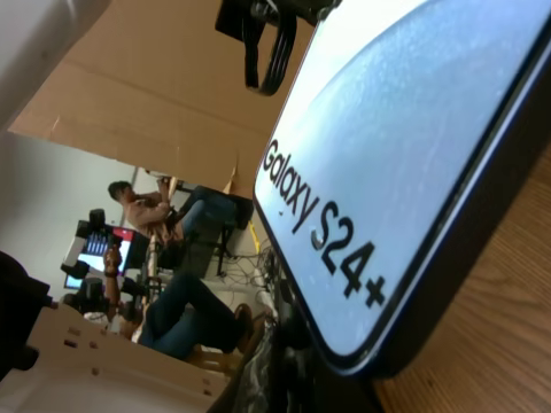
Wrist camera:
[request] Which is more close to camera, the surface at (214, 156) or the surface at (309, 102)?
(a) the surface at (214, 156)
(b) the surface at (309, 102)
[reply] (b)
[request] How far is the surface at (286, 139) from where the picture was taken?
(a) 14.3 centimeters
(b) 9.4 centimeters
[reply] (b)
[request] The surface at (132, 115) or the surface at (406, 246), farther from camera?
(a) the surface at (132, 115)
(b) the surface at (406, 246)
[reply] (a)
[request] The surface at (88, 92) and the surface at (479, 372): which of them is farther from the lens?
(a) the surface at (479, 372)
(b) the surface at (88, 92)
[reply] (b)
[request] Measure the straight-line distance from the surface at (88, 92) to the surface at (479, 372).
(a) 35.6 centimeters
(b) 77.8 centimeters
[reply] (b)
